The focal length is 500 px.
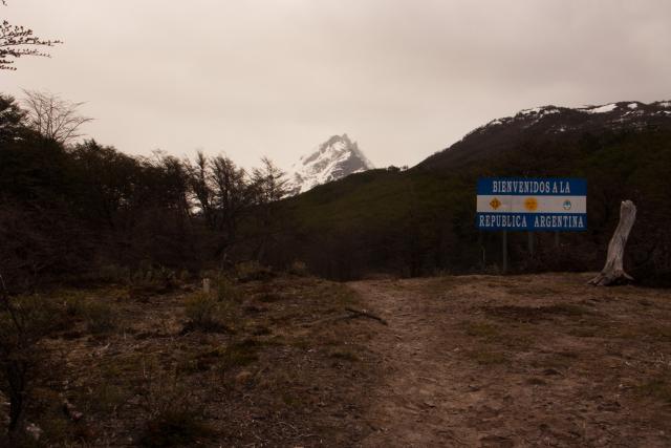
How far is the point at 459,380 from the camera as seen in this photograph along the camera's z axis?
17.9 feet

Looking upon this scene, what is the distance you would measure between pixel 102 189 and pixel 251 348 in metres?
20.3

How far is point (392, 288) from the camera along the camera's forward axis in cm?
1180

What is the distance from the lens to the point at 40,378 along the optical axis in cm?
388

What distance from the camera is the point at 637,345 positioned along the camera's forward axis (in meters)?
6.29

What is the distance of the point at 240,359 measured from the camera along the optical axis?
5.58 metres

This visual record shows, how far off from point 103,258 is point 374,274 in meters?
19.5

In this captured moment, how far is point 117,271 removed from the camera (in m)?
13.0

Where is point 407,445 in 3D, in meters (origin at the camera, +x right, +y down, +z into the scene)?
(0.57, 1.77, 3.97)

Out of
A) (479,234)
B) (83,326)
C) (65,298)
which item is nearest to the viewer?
(83,326)

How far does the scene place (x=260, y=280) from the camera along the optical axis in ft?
41.8

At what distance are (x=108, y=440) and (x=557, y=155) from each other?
94.8 ft

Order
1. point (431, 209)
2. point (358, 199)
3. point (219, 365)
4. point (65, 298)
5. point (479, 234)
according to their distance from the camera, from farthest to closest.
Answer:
point (358, 199)
point (431, 209)
point (479, 234)
point (65, 298)
point (219, 365)

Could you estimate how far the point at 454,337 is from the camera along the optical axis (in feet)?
23.6

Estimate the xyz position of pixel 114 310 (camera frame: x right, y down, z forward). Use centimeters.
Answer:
(-343, 133, 773)

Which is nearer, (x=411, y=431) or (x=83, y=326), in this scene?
(x=411, y=431)

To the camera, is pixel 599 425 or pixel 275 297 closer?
pixel 599 425

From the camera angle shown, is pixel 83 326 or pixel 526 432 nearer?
pixel 526 432

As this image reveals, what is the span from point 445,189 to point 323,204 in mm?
23550

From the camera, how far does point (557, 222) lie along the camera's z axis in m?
14.3

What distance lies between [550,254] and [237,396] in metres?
12.0

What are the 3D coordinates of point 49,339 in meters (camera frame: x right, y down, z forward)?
(-3.70, 1.49, 6.45)

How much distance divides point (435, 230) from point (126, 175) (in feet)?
64.2
